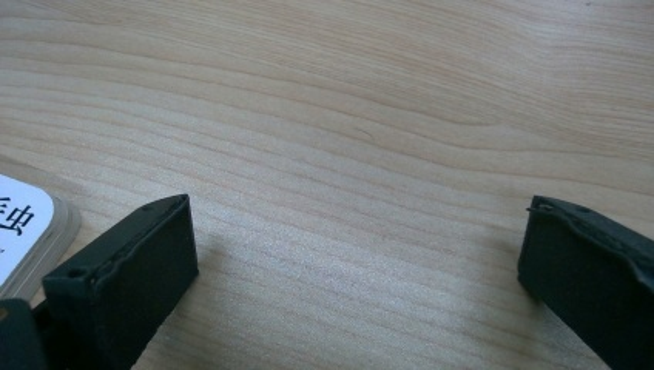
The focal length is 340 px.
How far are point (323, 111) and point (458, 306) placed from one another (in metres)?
0.076

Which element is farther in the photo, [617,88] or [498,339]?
[617,88]

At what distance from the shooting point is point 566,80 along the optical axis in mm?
125

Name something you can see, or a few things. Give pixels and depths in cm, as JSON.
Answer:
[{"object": "caterpillar book", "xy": [23, 232], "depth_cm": 8.9}]

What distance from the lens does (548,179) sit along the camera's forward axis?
10.7 cm

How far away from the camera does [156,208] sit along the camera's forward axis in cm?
7.2

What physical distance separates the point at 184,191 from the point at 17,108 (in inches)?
2.98

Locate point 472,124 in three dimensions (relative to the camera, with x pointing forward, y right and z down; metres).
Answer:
(0.117, 0.051, -0.021)

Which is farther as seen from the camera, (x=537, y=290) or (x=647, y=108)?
(x=647, y=108)

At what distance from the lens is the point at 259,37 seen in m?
0.137

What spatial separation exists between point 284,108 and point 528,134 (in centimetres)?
8.5

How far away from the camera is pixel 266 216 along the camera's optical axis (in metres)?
0.103

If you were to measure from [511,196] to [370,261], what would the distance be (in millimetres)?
49

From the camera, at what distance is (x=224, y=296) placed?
92 millimetres

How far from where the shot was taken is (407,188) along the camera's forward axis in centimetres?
10.6

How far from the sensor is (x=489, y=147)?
0.113 m

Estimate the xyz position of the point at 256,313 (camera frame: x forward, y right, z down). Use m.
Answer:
(0.090, -0.019, 0.035)

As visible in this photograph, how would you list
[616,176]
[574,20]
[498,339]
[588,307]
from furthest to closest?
[574,20]
[616,176]
[498,339]
[588,307]
